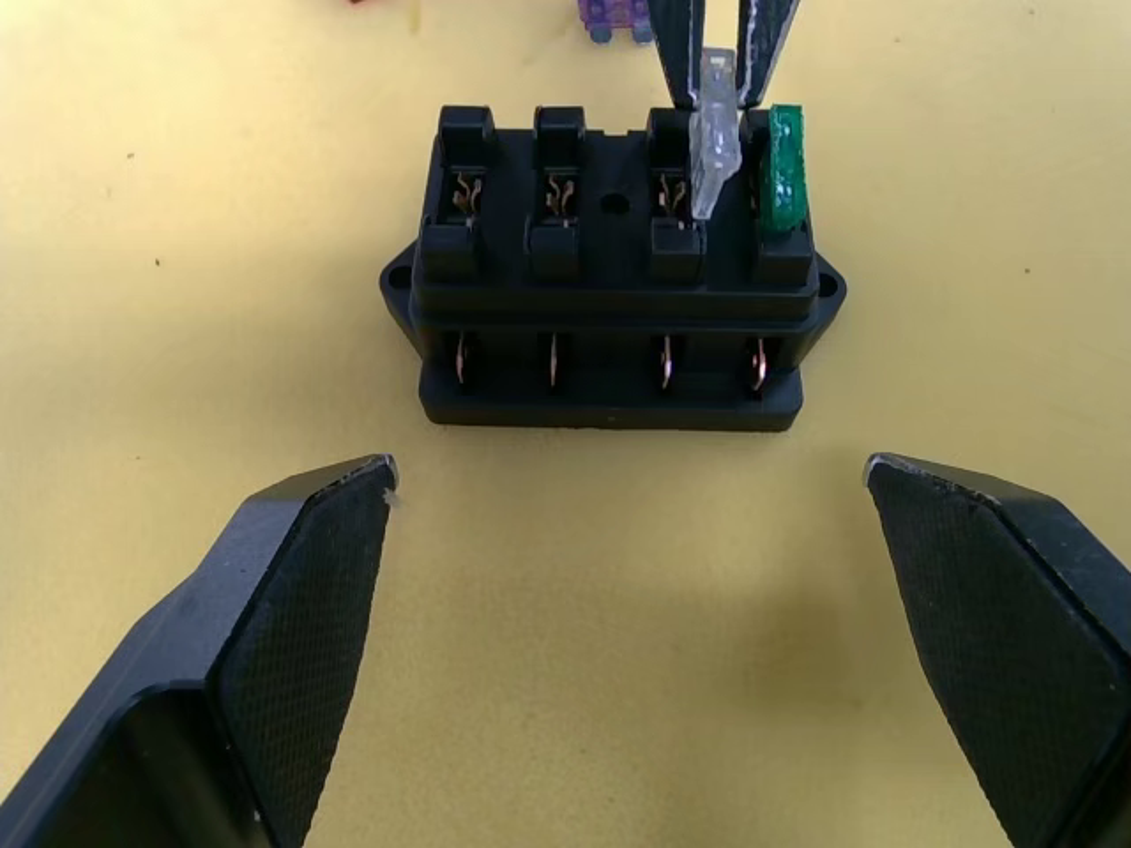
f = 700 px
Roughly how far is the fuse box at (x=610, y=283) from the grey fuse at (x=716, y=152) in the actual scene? Approximately 2.2 cm
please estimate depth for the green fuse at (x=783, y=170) Approximately 9.5 cm
